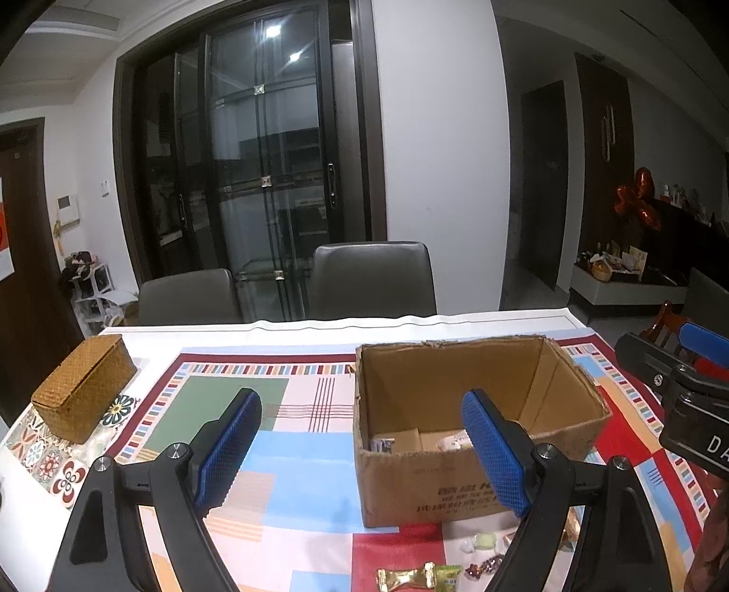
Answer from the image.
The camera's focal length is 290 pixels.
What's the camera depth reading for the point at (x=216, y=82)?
approx. 1.099 metres
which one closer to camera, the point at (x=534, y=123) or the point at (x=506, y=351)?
the point at (x=506, y=351)
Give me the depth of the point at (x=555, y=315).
approx. 0.639 metres
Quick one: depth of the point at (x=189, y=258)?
approx. 1.552 metres
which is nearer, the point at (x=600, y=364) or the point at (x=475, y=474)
the point at (x=475, y=474)
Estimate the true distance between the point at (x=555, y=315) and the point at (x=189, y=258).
approx. 1.832 metres
